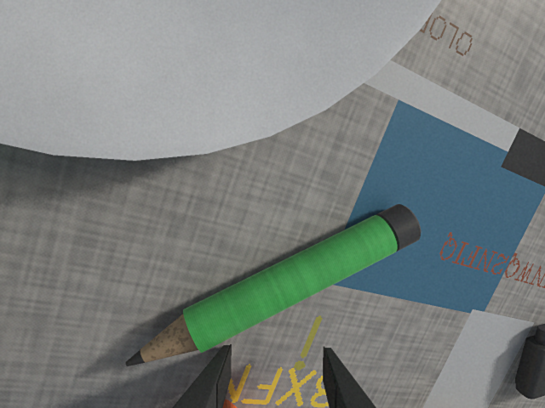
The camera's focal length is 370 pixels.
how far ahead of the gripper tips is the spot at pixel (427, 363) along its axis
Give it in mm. Around 42 mm forward.
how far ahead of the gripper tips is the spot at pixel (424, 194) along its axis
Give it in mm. Around 11 mm forward.
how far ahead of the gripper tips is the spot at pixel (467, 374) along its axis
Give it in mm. Around 55 mm forward.
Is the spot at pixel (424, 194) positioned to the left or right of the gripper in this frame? Easy: right.
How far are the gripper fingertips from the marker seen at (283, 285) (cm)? Around 3.6 cm to the marker seen at (283, 285).
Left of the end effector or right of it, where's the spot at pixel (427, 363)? Right for the spot at pixel (427, 363).
